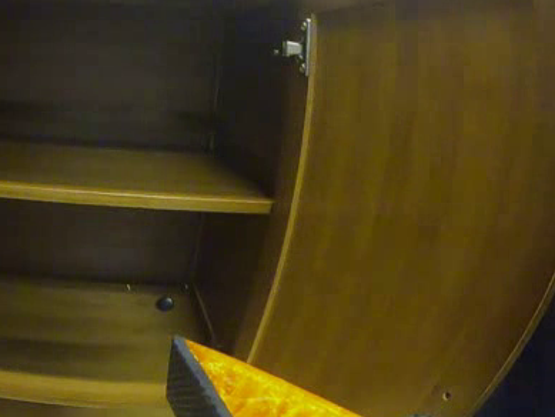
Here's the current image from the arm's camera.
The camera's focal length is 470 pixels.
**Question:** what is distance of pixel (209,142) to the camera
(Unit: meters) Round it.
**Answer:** 0.73 m

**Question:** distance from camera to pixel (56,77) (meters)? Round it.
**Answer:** 0.61 m

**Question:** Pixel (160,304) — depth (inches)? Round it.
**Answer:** 28 in

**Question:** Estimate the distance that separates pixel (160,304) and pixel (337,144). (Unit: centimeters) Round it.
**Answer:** 50 cm

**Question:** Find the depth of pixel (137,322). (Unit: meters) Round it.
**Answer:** 0.66 m

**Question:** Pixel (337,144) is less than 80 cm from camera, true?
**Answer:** Yes

